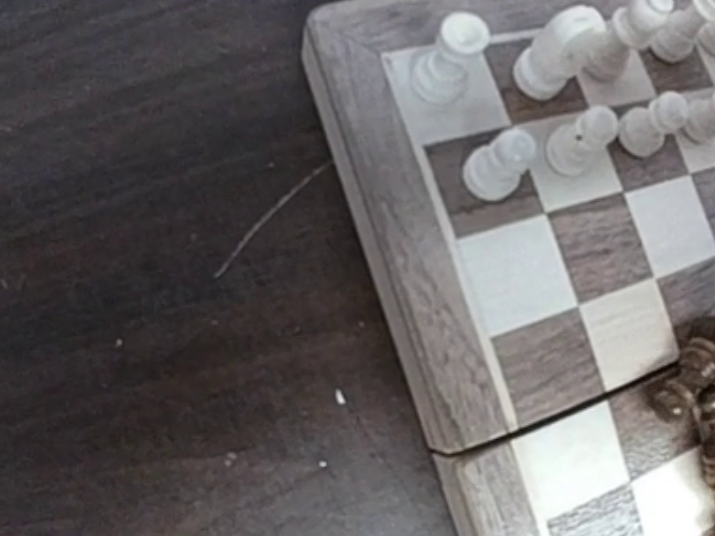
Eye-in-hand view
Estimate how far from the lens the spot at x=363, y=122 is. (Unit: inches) Looks like 7.3 in.
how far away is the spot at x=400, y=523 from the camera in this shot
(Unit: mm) Maybe 189 mm.
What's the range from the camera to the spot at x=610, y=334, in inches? Maybe 7.2 in.
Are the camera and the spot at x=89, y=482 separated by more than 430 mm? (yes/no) No.
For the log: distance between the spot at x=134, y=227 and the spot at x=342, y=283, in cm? Around 7.0 cm.
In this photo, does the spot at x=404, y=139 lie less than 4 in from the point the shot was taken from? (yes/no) No.
